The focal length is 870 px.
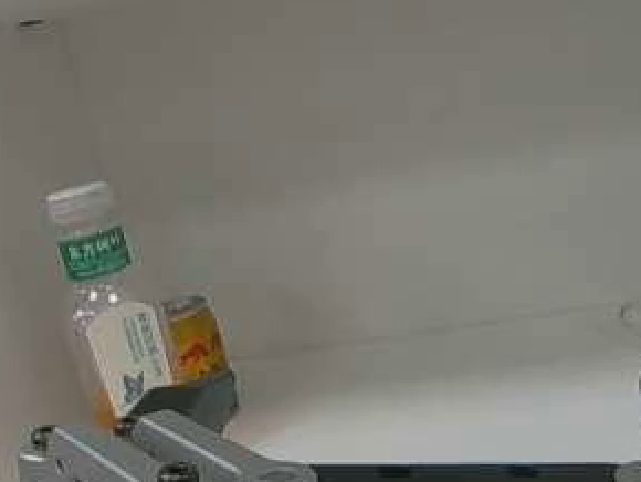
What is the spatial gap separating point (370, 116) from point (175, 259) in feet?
0.709

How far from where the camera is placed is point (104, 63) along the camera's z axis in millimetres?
738

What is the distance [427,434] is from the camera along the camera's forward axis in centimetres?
55.8

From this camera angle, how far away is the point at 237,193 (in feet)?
2.429

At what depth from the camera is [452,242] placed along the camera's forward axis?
70.3 cm

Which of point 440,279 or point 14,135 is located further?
point 440,279

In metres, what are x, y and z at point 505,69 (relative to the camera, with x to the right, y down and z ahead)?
(0.142, -0.131, 0.655)

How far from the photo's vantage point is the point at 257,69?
2.316ft

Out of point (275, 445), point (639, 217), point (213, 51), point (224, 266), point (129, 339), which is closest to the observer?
point (129, 339)

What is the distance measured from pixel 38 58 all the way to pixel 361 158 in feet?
0.879

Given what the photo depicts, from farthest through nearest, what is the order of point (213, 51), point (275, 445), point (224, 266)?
1. point (224, 266)
2. point (213, 51)
3. point (275, 445)

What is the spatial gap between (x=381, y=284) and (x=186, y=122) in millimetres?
211

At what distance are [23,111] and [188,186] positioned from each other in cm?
14.6

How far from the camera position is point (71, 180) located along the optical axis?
0.722 m

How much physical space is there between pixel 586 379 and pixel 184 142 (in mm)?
378

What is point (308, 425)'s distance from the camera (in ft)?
2.017

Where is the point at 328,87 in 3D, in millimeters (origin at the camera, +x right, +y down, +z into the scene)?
(7, -123, 695)

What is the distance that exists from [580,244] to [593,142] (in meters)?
0.082

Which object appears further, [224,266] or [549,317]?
[224,266]

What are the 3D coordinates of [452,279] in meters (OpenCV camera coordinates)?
(0.109, 0.032, 0.712)

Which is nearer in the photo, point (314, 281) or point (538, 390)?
point (538, 390)

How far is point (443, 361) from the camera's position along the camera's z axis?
0.662 m

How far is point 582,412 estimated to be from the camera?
52.9cm
